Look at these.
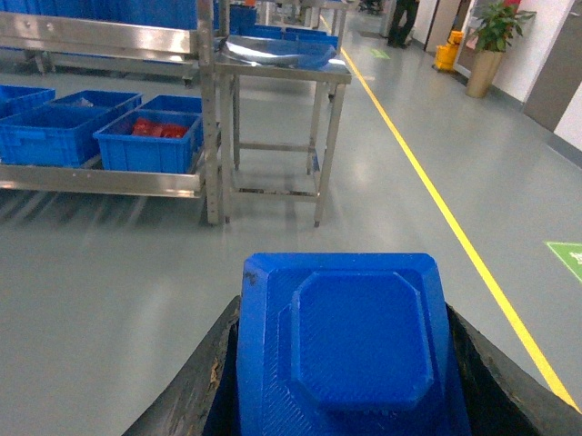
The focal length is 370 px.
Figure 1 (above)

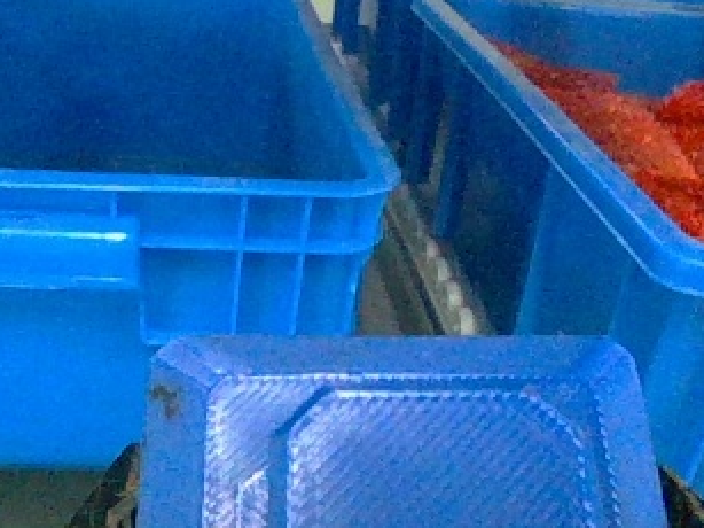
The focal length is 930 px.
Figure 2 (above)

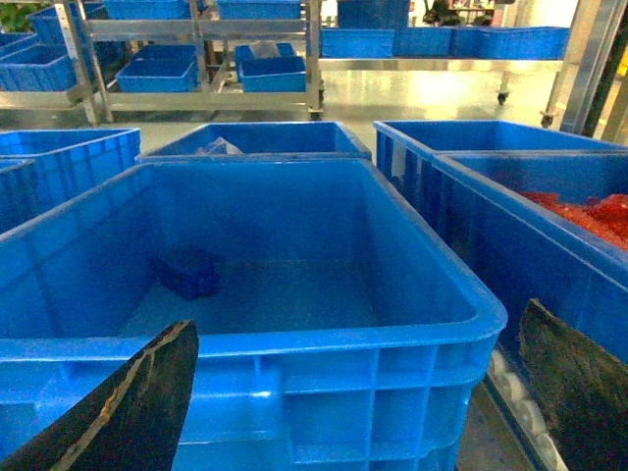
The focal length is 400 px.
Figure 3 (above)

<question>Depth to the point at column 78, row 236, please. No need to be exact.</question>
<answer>367 millimeters</answer>
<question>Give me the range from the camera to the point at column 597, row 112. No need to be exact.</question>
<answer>836 millimeters</answer>
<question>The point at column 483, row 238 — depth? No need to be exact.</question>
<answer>438 millimeters</answer>
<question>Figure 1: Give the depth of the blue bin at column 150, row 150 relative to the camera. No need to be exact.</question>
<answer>1461 millimeters</answer>
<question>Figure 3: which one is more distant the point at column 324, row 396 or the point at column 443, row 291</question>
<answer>The point at column 443, row 291</answer>
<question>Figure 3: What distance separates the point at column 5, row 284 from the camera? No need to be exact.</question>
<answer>276 millimeters</answer>
